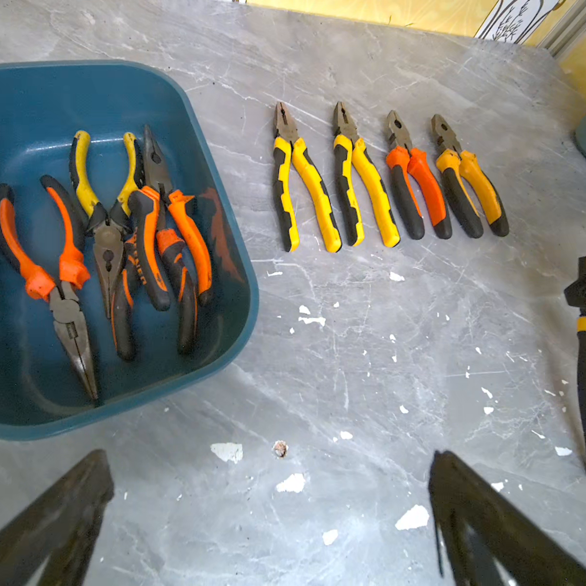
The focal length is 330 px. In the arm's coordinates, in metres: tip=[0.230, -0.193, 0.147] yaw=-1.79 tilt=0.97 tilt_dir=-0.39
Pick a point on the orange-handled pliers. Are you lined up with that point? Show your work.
Orange-handled pliers: at (44, 289)
Going straight down, the gripper lands at: (217, 466)
Error right in the picture ≈ -0.124 m
Error up in the picture ≈ 0.100 m
Picture right, in the arm's axes = (cos(yaw), sin(yaw)) = (cos(-1.79), sin(-1.79)) = (-0.217, -0.976)
Picture up, in the arm's axes = (-sin(yaw), cos(yaw)) = (0.976, -0.217)
Move = error right × picture right + error up × picture up = -0.124 × (-0.217, -0.976) + 0.100 × (0.976, -0.217) = (0.125, 0.099) m
New position = tip + move = (0.230, -0.193) + (0.125, 0.099) = (0.355, -0.094) m
Length of the move = √(0.125² + 0.099²) = 0.159 m
Lined up (within 0.02 m)? 0.159 ≥ 0.02, so no
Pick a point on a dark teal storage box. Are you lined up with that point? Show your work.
Dark teal storage box: at (8, 115)
Going straight down, the gripper lands at: (217, 466)
Error right in the picture ≈ -0.176 m
Error up in the picture ≈ 0.222 m
Picture right, in the arm's axes = (cos(yaw), sin(yaw)) = (cos(-1.79), sin(-1.79)) = (-0.217, -0.976)
Picture up, in the arm's axes = (-sin(yaw), cos(yaw)) = (0.976, -0.217)
Move = error right × picture right + error up × picture up = -0.176 × (-0.217, -0.976) + 0.222 × (0.976, -0.217) = (0.255, 0.124) m
New position = tip + move = (0.230, -0.193) + (0.255, 0.124) = (0.485, -0.069) m
Length of the move = √(0.255² + 0.124²) = 0.284 m
Lined up (within 0.02 m)? 0.284 ≥ 0.02, so no
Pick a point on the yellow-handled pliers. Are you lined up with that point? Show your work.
Yellow-handled pliers: at (457, 163)
Going straight down, the gripper lands at: (217, 466)
Error right in the picture ≈ 0.250 m
Error up in the picture ≈ 0.284 m
Picture right, in the arm's axes = (cos(yaw), sin(yaw)) = (cos(-1.79), sin(-1.79)) = (-0.217, -0.976)
Picture up, in the arm's axes = (-sin(yaw), cos(yaw)) = (0.976, -0.217)
Move = error right × picture right + error up × picture up = 0.250 × (-0.217, -0.976) + 0.284 × (0.976, -0.217) = (0.223, -0.306) m
New position = tip + move = (0.230, -0.193) + (0.223, -0.306) = (0.453, -0.499) m
Length of the move = √(0.223² + (-0.306)²) = 0.379 m
Lined up (within 0.02 m)? 0.379 ≥ 0.02, so no
